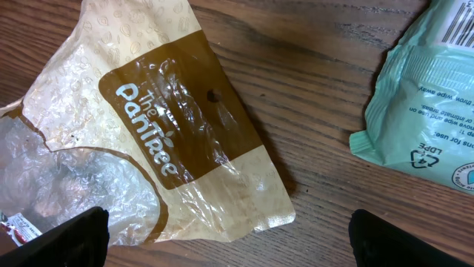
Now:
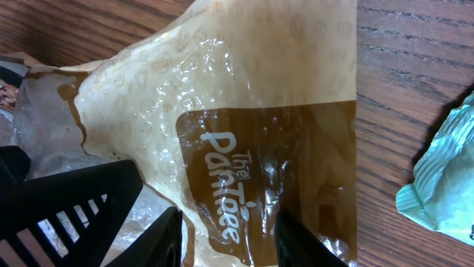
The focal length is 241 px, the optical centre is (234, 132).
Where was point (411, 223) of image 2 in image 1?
[371, 170]
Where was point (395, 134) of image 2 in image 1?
[346, 84]
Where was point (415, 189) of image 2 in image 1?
[367, 133]
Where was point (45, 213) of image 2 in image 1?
on the gripper
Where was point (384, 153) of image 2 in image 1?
[338, 103]
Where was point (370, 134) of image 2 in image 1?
[323, 87]
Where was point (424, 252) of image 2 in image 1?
[386, 197]
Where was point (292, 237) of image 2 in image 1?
on the gripper
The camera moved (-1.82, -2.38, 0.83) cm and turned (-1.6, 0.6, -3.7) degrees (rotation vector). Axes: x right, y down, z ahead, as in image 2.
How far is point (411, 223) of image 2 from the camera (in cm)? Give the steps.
Match in image 1: (371, 170)
Lens distortion: small
Without the rotation = (371, 170) rotated by (1.6, -0.6, 3.7) degrees = (365, 172)
Shift in y = 172 - 223 = -51 px
Pixels from centre = 172 - 132 = 40 px
Depth = (focal length * move down - pixels from centre * move ahead) / shift = (241 * (-2.38) - 40 * 0.83) / (-51) = (-573.58 - 33.2) / (-51) = -606.78 / (-51) = 11.9 cm
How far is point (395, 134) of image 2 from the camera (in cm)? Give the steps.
Match in image 1: (346, 84)
Lens distortion: small
Without the rotation = (346, 84) rotated by (1.6, -0.6, 3.7) degrees = (347, 84)
Shift in y = 84 - 134 = -50 px
Pixels from centre = 84 - 132 = -48 px
Depth = (focal length * move down - pixels from centre * move ahead) / shift = (241 * (-2.38) - (-48) * 0.83) / (-50) = (-573.58 - (-39.84)) / (-50) = -533.74 / (-50) = 10.7 cm
